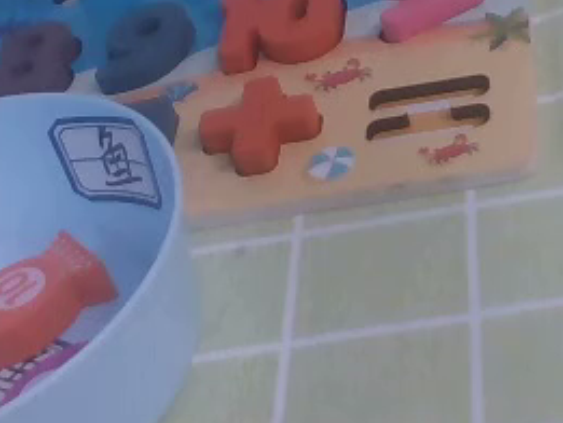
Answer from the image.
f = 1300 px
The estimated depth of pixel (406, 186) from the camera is 33.7 centimeters.
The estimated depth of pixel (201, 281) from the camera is 33.8 centimeters.
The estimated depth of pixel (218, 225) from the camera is 35.0 centimeters.
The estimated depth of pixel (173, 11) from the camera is 42.2 centimeters.
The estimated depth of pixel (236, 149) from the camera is 35.3 centimeters.
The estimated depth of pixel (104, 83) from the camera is 40.4 centimeters.
